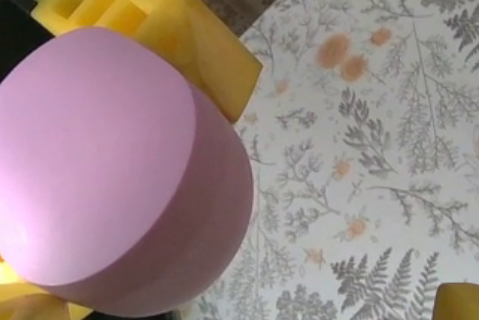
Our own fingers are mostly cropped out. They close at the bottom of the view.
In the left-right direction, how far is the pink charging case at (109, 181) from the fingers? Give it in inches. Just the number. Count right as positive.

-0.8

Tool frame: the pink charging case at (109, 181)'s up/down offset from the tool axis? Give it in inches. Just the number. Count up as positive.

0.9

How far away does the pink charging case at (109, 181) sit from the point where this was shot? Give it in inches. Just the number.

3.4

